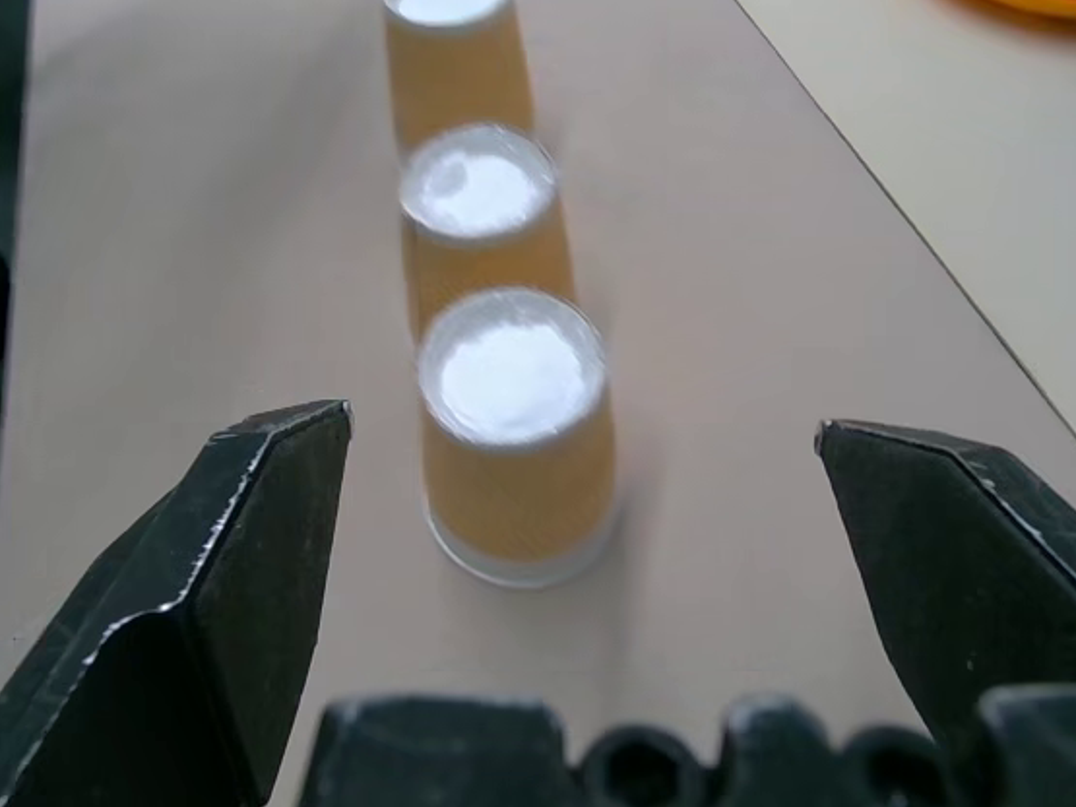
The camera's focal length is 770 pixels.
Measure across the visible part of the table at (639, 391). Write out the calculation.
Actual size ≈ 41.2 cm
Endpoints: (6, 391), (1038, 391)
Size in the image = 1038 − 6 = 1032 px
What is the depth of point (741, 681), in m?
0.24
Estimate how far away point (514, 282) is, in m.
0.24
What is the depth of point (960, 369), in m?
0.30
